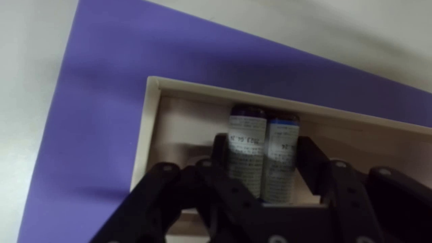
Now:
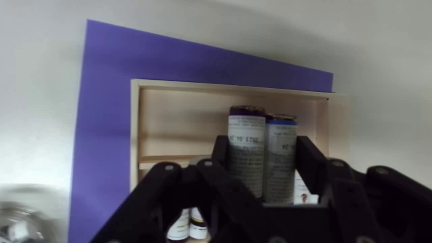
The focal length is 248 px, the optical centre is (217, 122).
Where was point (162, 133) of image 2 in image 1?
hidden
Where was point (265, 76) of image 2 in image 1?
[359, 102]
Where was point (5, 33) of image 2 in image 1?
out of view
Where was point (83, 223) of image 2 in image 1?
out of view
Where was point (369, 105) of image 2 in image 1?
out of view
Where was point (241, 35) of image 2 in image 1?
[326, 33]
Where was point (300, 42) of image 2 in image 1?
[415, 52]
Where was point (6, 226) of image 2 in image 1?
out of view
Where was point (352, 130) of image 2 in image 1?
out of view
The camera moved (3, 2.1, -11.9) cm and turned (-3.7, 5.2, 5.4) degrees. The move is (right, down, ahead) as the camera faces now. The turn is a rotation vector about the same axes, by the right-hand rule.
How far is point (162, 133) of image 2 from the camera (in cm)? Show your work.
In image 1: hidden, so can't triangulate
Depth ≈ 28.1 cm
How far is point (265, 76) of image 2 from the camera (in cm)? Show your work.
In image 1: (359, 102)
Lens distortion: small
With the camera's turn undone = (359, 102) rotated by (3.7, -5.2, -5.4) degrees = (329, 75)
Shift in x = 329 - 265 = 64 px
Pixels from centre = 329 - 217 = 112 px
Depth = (focal length * move right - pixels from centre * move ahead) / shift = (248 * 3 - 112 * (-11.9)) / 64 = (744 - (-1332.8)) / 64 = 2076.8 / 64 = 32.5 cm
